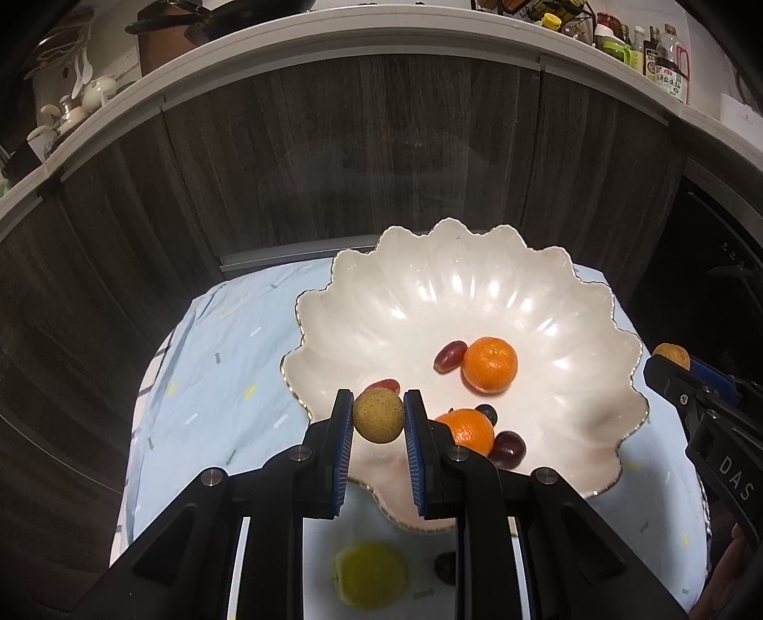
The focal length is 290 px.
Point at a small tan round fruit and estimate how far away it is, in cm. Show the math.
Location: (377, 409)
Edge pixels: (378, 387), (378, 443)
Size in the image = 443 - 387 = 56 px
Actual size: about 2.2 cm
Depth = focal length * actual size / size in the image = 290 * 2.2 / 56 = 11.4 cm
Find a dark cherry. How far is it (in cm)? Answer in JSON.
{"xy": [446, 560], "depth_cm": 13.8}
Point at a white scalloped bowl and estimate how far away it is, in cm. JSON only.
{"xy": [393, 304], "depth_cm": 29.0}
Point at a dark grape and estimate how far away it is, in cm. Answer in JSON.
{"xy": [510, 449], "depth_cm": 17.5}
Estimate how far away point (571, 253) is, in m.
0.533
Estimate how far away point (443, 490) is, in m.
0.065
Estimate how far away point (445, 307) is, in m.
0.297
